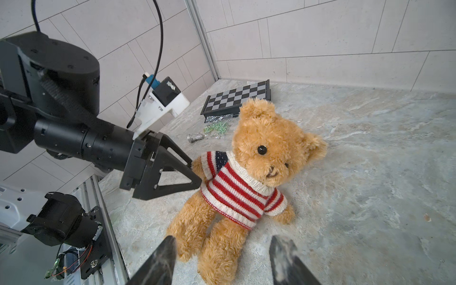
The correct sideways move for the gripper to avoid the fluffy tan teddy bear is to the left.
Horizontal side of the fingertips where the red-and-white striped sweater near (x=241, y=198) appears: right
